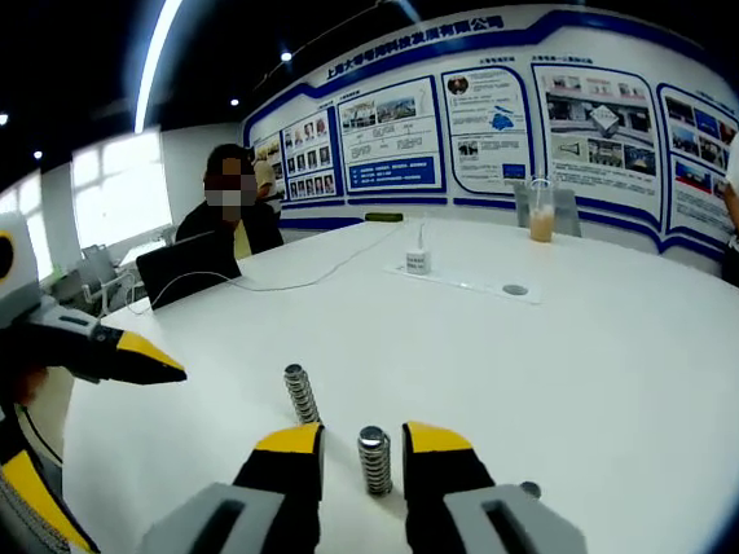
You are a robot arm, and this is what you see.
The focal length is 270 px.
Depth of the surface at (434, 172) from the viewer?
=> 86.6 in
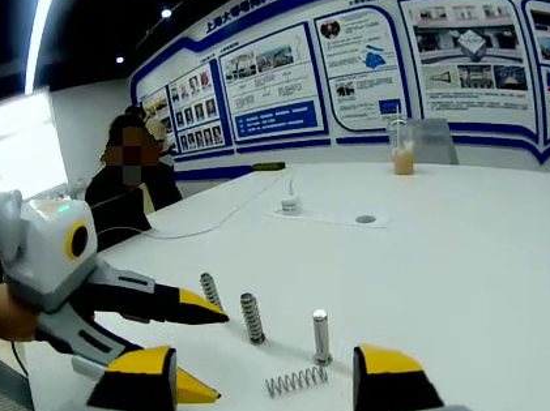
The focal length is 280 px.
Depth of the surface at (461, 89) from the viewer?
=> 60.5 in
